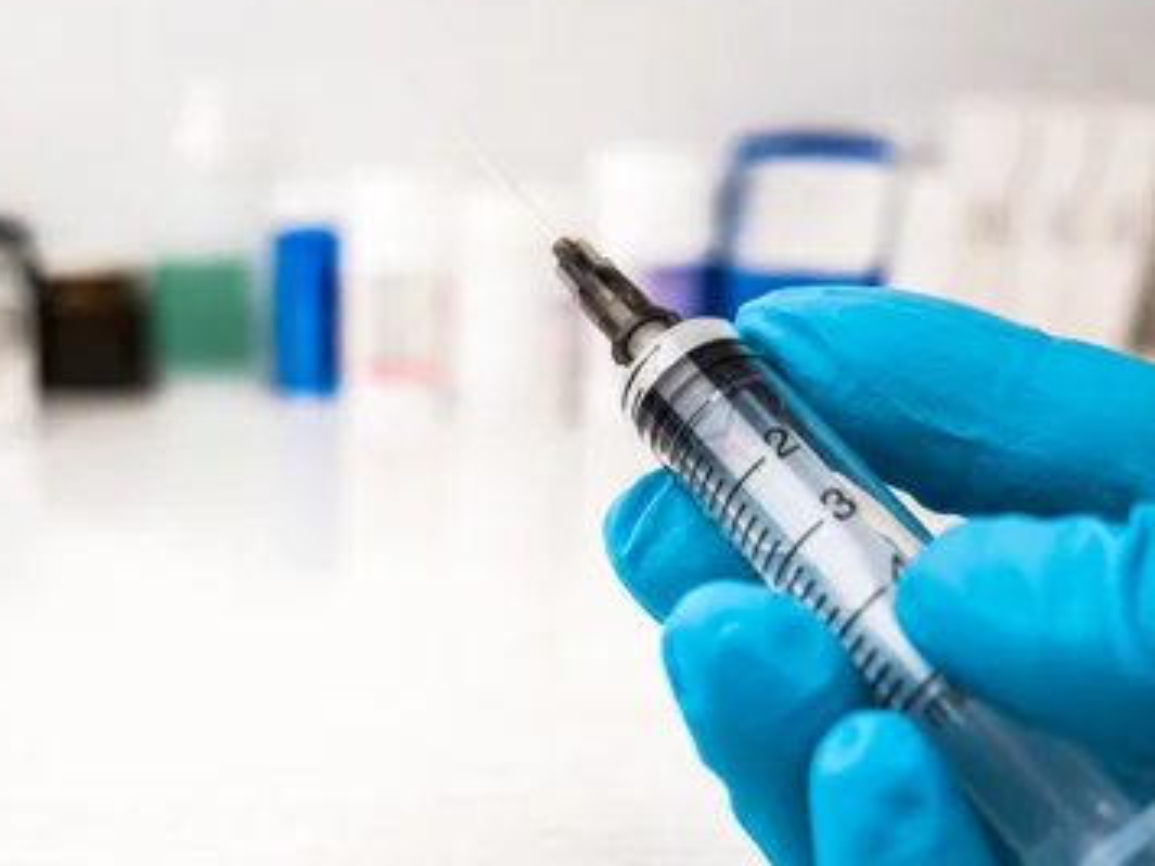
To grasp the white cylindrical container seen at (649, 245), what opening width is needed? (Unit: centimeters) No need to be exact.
4 cm
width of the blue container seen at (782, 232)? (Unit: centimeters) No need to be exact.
6 cm
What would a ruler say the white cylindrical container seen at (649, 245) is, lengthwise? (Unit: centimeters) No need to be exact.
9 cm
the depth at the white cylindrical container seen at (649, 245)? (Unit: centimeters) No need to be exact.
68 cm
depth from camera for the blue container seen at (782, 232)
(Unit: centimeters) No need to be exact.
68 cm
